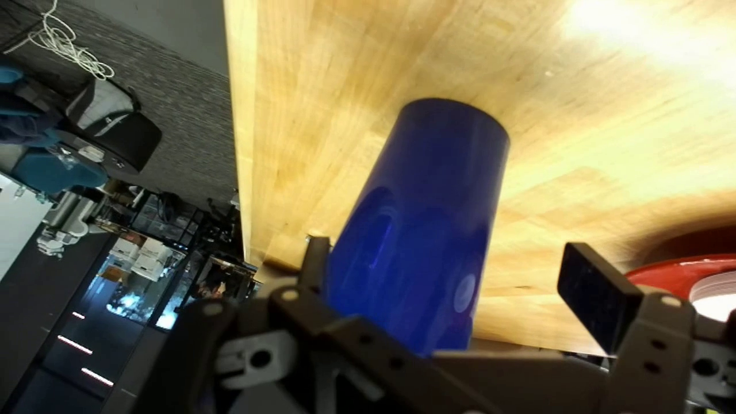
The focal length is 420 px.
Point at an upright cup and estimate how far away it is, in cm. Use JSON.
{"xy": [425, 229], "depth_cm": 18.0}
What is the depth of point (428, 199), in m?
0.19
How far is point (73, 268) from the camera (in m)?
5.21
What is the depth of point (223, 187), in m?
4.67
